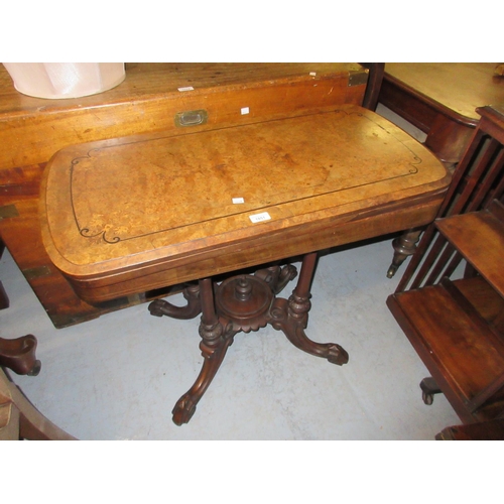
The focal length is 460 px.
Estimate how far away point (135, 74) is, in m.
1.232
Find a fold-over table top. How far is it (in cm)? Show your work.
Pixel: (222, 186)
Edges: (43, 217), (433, 156)
Size in pixels = √((433 - 43)² + (217 - 156)²) = 395 px
True size ≈ 86.5 cm
Distance from the camera = focal length · true size / size in pixels = 460 · 86.5 / 395 = 100.7 cm
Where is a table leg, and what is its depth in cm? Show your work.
Pixel: (209, 353)
Edges: (186, 422), (211, 279)
Size in pixels = √((211 - 186)² + (422 - 279)²) = 145 px
True size ≈ 41.7 cm
Distance from the camera = focal length · true size / size in pixels = 460 · 41.7 / 145 = 132.3 cm
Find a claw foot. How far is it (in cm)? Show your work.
Pixel: (183, 410)
Edges: (177, 424), (189, 395)
Size in pixels = √((189 - 177)² + (424 - 395)²) = 31 px
True size ≈ 8.7 cm
Distance from the camera = focal length · true size / size in pixels = 460 · 8.7 / 31 = 129.1 cm
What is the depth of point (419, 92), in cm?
138.7
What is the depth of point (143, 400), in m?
1.341
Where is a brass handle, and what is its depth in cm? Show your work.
Pixel: (191, 118)
Edges: (175, 120), (208, 115)
Size in pixels = √((208 - 175)² + (120 - 115)²) = 33 px
True size ≈ 8.5 cm
Distance from the camera = focal length · true size / size in pixels = 460 · 8.5 / 33 = 118.5 cm
